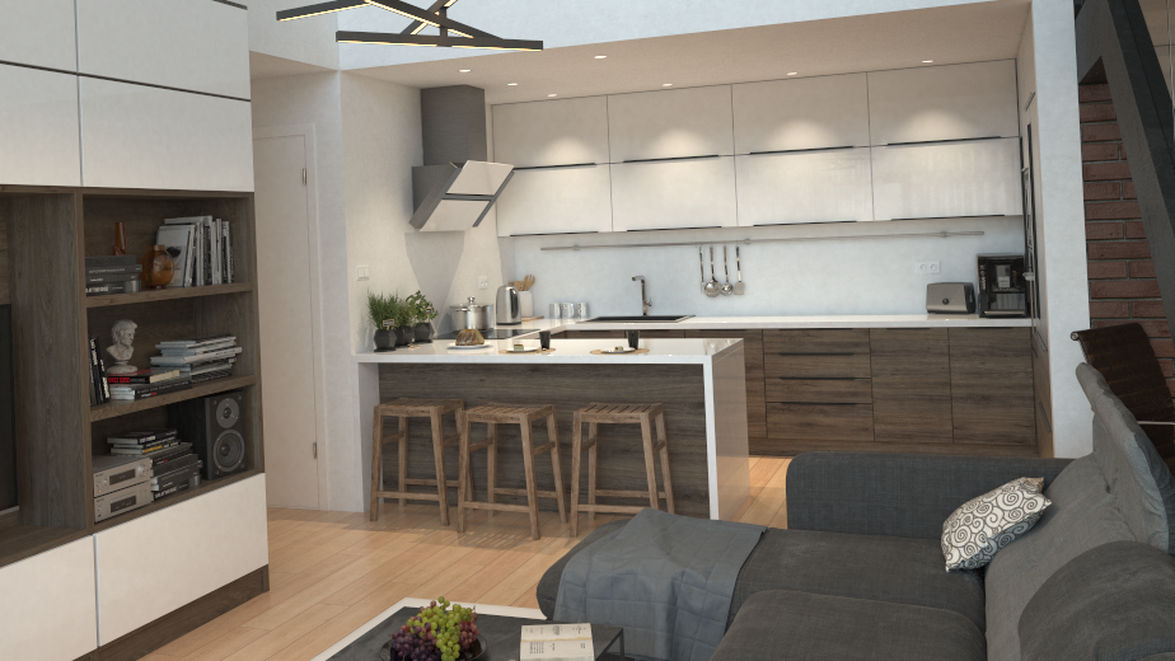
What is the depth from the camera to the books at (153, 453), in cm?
439.0
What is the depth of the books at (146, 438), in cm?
439.2
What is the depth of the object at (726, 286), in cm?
775.1
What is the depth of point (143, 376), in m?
4.32
